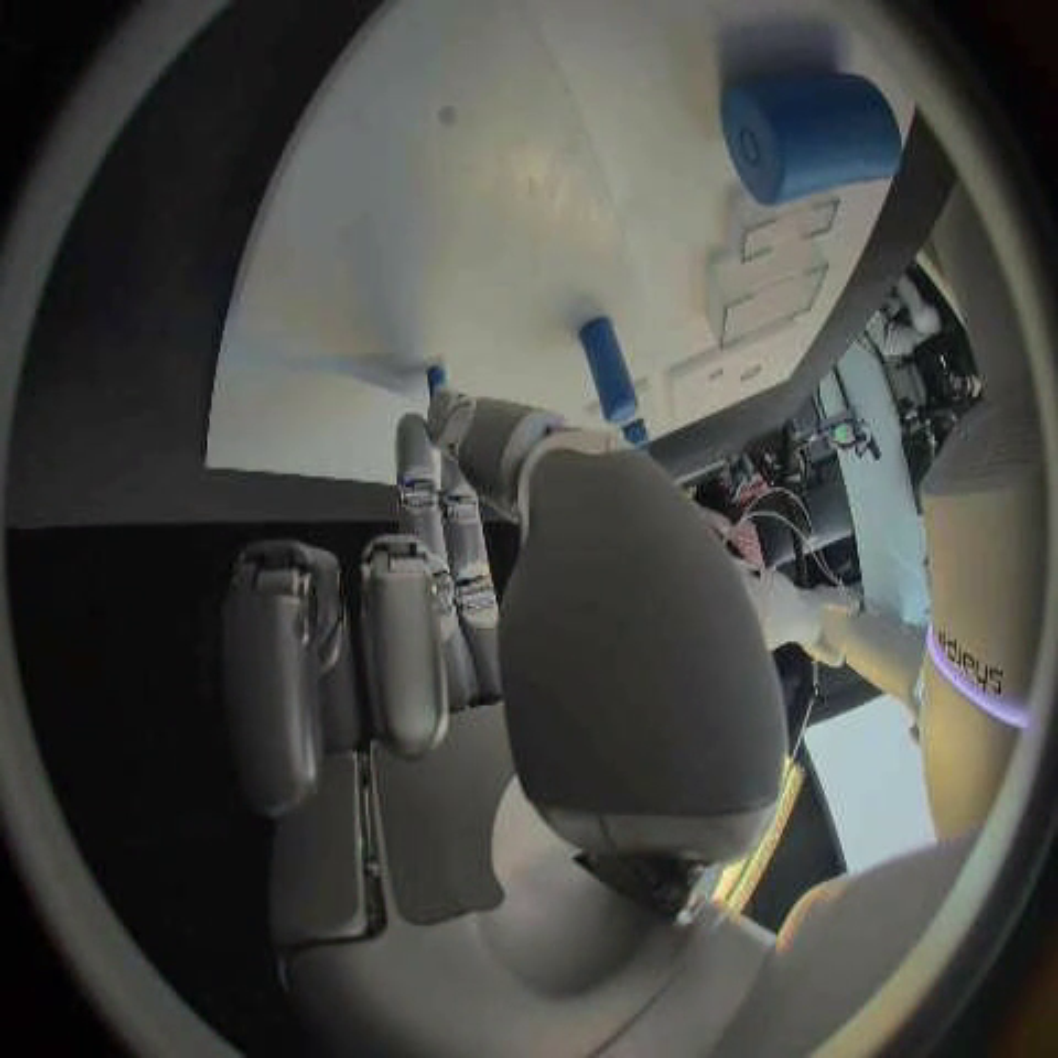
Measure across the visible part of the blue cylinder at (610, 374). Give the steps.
Physical size ~ 4.0 cm
Edges: (594, 321), (625, 422)
Size in the image = sqrt((625 - 594)**2 + (422 - 321)**2) = 106 px
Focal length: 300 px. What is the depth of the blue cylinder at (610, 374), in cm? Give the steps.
Distance = focal length * physical size / size in the image = 300 * 4.0 / 106 = 11.3 cm
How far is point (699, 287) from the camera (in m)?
0.120
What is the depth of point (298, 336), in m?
0.082
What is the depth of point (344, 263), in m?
0.068
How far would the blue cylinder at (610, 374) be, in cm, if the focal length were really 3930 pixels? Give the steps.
Distance = focal length * physical size / size in the image = 3930 * 4.0 / 106 = 148.3 cm
